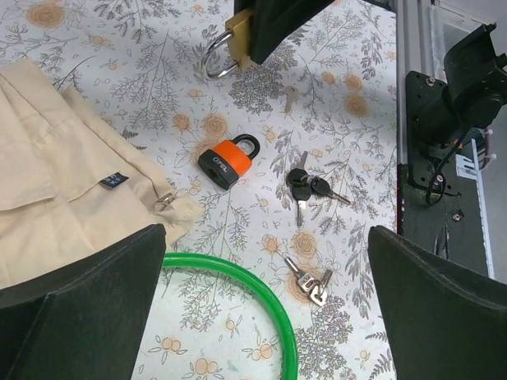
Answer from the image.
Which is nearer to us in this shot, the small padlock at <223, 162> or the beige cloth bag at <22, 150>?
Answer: The beige cloth bag
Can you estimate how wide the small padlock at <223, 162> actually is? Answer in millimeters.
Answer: Around 41 millimeters
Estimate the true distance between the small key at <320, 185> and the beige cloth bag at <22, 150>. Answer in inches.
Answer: Around 11.6 inches
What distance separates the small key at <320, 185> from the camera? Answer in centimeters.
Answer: Around 41.6 centimeters
